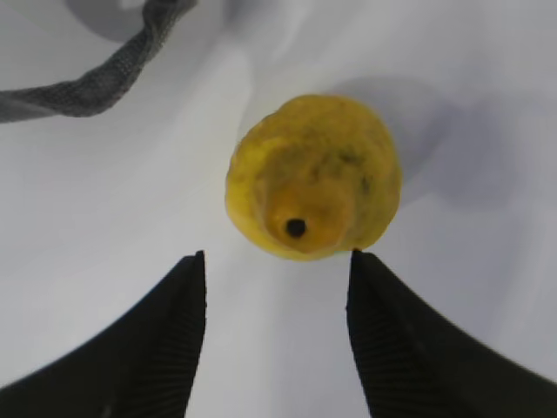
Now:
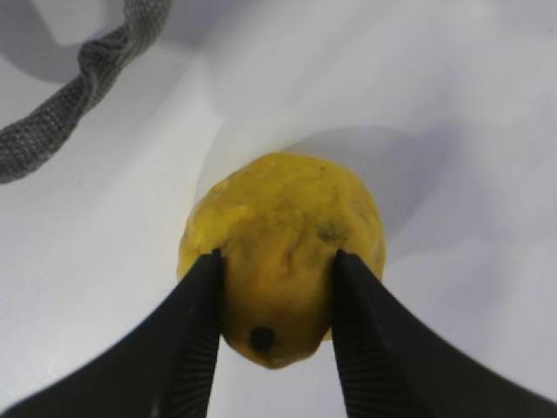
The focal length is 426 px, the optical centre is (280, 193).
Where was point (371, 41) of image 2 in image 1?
out of view
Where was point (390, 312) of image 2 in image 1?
on the gripper
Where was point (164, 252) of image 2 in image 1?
[210, 183]
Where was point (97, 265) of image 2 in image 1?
[156, 193]
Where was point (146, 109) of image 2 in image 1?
[193, 61]
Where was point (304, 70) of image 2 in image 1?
[325, 24]
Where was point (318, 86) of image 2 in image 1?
[338, 37]
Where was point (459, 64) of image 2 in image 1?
[464, 13]
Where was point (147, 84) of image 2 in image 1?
[194, 40]
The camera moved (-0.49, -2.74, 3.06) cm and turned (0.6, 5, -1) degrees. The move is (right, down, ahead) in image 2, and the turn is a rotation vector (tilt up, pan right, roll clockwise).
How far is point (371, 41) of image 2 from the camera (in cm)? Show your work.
Same point in image 1: out of view, so can't triangulate
Depth by eye ≈ 17.5 cm
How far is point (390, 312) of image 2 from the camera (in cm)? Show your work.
Same point in image 1: it moves with the camera, so can't triangulate
Depth by eye ≈ 8.7 cm
